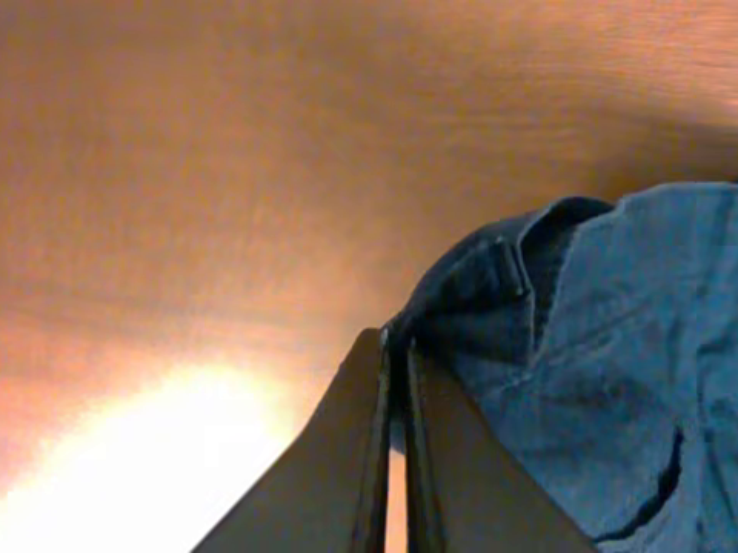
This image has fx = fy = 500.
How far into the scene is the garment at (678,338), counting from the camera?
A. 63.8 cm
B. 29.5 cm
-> B
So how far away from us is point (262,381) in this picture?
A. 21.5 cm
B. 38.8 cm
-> B
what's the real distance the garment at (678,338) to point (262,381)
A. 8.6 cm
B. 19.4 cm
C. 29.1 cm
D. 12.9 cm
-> C
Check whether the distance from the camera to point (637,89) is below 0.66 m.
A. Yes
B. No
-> A
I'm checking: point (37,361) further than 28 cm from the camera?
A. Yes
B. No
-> A
